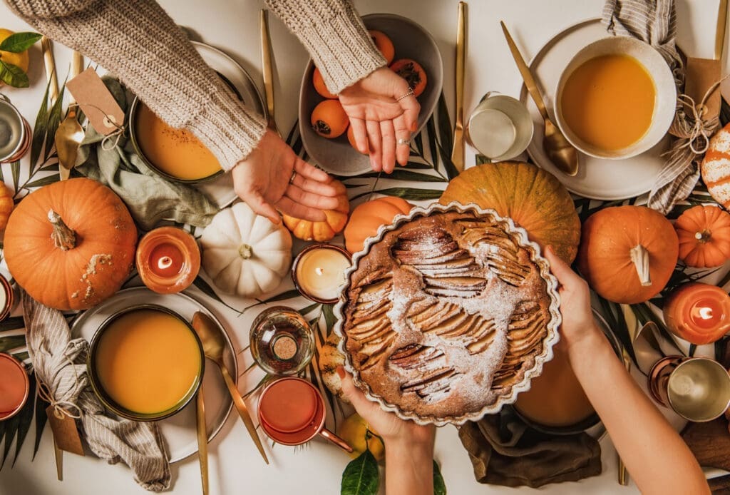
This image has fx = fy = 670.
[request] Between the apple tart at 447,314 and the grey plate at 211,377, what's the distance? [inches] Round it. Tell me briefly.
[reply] The distance of the apple tart at 447,314 from the grey plate at 211,377 is about 14in.
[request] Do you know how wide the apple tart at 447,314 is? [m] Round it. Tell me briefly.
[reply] The apple tart at 447,314 has a width of 0.25m.
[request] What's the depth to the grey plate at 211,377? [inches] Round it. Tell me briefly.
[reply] In camera coordinates, the grey plate at 211,377 has a depth of 36in.
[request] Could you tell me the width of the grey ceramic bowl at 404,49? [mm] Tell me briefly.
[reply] The estimated width of the grey ceramic bowl at 404,49 is 228mm.
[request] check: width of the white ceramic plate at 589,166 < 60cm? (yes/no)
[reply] Yes.
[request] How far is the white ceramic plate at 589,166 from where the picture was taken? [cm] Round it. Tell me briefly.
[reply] The white ceramic plate at 589,166 has a depth from the camera of 92cm.
